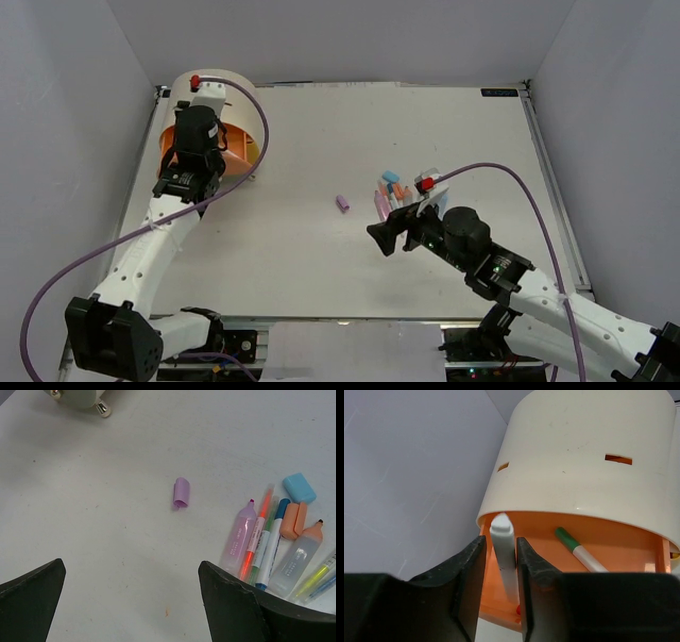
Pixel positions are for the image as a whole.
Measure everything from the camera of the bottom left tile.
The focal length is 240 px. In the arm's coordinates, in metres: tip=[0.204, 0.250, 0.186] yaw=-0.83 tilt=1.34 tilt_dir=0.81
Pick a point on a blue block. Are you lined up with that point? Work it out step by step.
Blue block: at (299, 487)
Where the gripper would land if lowered straight down: (175, 609)
Offset right in the picture ≈ 0.165 m
Offset up in the picture ≈ 0.135 m
Picture right, in the arm's axes = (cos(yaw), sin(yaw)) = (cos(-0.83), sin(-0.83)) = (0.675, -0.738)
Picture up, in the arm's axes = (-sin(yaw), cos(yaw)) = (0.738, 0.675)
Move = offset right * picture right + offset up * picture up = 0.165 * (0.675, -0.738) + 0.135 * (0.738, 0.675) = (0.211, -0.031) m
New position = tip + move = (0.204, 0.250) + (0.211, -0.031) = (0.415, 0.219) m
Length of the move = sqrt(0.211^2 + (-0.031)^2) = 0.213 m
Lined up (within 0.02 m)? 0.213 >= 0.02, so no
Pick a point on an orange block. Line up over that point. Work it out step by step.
Orange block: at (293, 519)
Where the gripper would land if lowered straight down: (175, 609)
Offset right in the picture ≈ 0.148 m
Offset up in the picture ≈ 0.094 m
Picture right, in the arm's axes = (cos(yaw), sin(yaw)) = (cos(-0.83), sin(-0.83)) = (0.675, -0.738)
Picture up, in the arm's axes = (-sin(yaw), cos(yaw)) = (0.738, 0.675)
Move = offset right * picture right + offset up * picture up = 0.148 * (0.675, -0.738) + 0.094 * (0.738, 0.675) = (0.169, -0.046) m
New position = tip + move = (0.204, 0.250) + (0.169, -0.046) = (0.373, 0.204) m
Length of the move = sqrt(0.169^2 + (-0.046)^2) = 0.175 m
Lined up before moving (within 0.02 m)? 0.175 >= 0.02, so no
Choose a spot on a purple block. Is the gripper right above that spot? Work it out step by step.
Purple block: at (182, 492)
Where the gripper would land if lowered straight down: (175, 609)
Offset right in the picture ≈ 0.021 m
Offset up in the picture ≈ 0.154 m
Picture right, in the arm's axes = (cos(yaw), sin(yaw)) = (cos(-0.83), sin(-0.83)) = (0.675, -0.738)
Picture up, in the arm's axes = (-sin(yaw), cos(yaw)) = (0.738, 0.675)
Move = offset right * picture right + offset up * picture up = 0.021 * (0.675, -0.738) + 0.154 * (0.738, 0.675) = (0.128, 0.088) m
New position = tip + move = (0.204, 0.250) + (0.128, 0.088) = (0.332, 0.338) m
Length of the move = sqrt(0.128^2 + 0.088^2) = 0.155 m
Lined up (within 0.02 m)? 0.155 >= 0.02, so no
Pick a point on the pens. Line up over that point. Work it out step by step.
Pens: at (263, 543)
Where the gripper would land if lowered straight down: (175, 609)
Offset right in the picture ≈ 0.112 m
Offset up in the picture ≈ 0.072 m
Picture right, in the arm's axes = (cos(yaw), sin(yaw)) = (cos(-0.83), sin(-0.83)) = (0.675, -0.738)
Picture up, in the arm's axes = (-sin(yaw), cos(yaw)) = (0.738, 0.675)
Move = offset right * picture right + offset up * picture up = 0.112 * (0.675, -0.738) + 0.072 * (0.738, 0.675) = (0.129, -0.034) m
New position = tip + move = (0.204, 0.250) + (0.129, -0.034) = (0.333, 0.216) m
Length of the move = sqrt(0.129^2 + (-0.034)^2) = 0.133 m
Lined up before moving (within 0.02 m)? 0.133 >= 0.02, so no
